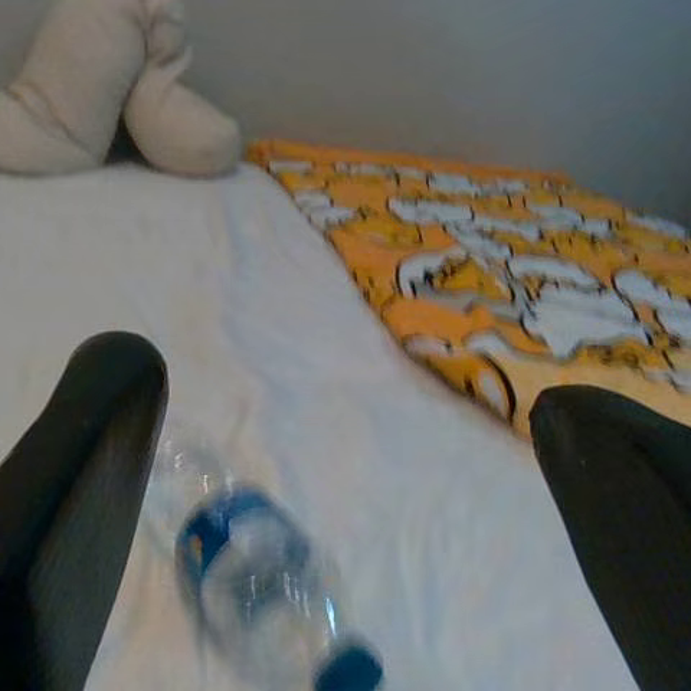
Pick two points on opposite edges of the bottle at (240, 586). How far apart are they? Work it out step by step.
True size ≈ 6.7 cm
Endpoints: (201, 622), (301, 531)
Apparent size = √((301 - 201)² + (622 - 531)²) = 135 px
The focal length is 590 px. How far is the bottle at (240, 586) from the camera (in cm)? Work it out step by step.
Distance from the camera = focal length × true size / apparent size = 590 × 6.7 / 135 = 29.3 cm
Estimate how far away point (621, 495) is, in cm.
7.9
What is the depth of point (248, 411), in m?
0.47
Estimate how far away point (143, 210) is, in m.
0.84
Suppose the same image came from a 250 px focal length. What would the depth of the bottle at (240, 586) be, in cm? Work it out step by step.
Distance from the camera = focal length × true size / apparent size = 250 × 6.7 / 135 = 12.4 cm
